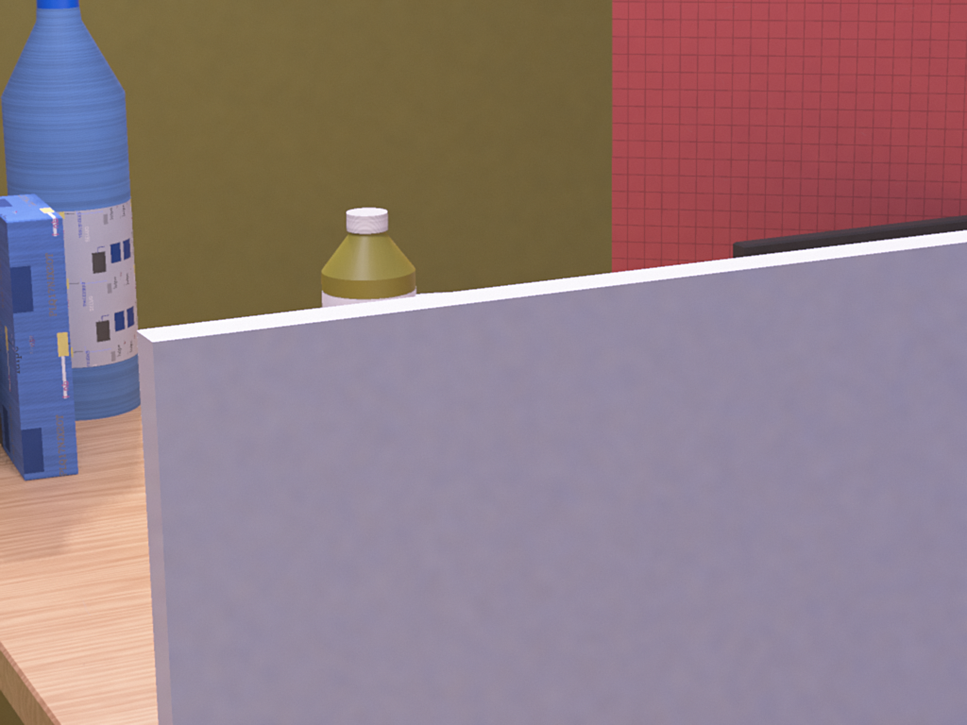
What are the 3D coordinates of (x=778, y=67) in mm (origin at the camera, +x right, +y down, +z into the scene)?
(555, -555, 4223)

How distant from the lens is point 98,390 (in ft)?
5.36

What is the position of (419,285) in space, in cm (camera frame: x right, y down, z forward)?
(-6.4, -7.8, 226.2)

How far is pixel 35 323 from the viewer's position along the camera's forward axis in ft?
4.84

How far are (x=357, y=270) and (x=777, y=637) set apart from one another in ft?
2.25

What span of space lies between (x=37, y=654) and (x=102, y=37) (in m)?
0.98

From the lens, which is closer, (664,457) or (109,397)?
(664,457)

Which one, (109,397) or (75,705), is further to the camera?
(109,397)

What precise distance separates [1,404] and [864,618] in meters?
0.74

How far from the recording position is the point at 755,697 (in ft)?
3.31

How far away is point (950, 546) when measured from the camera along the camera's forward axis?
1.04m

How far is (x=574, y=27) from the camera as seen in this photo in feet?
7.45

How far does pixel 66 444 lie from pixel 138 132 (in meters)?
0.66

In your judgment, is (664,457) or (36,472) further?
(36,472)

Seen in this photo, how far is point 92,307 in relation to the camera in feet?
5.31

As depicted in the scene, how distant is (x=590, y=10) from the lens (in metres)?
2.27

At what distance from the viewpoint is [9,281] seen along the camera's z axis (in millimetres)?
1466
